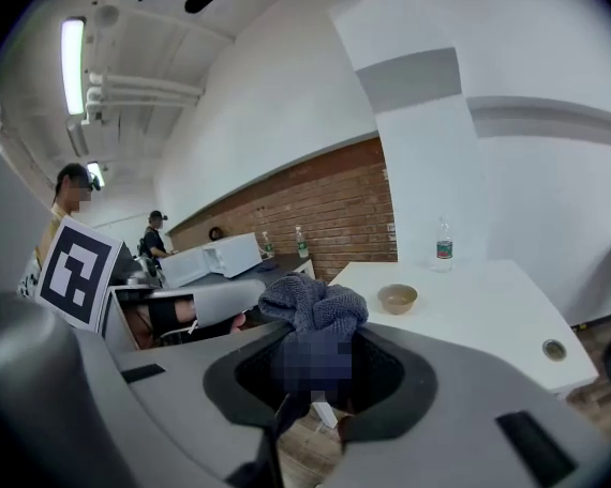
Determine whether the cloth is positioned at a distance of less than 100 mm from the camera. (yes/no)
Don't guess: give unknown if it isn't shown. Yes
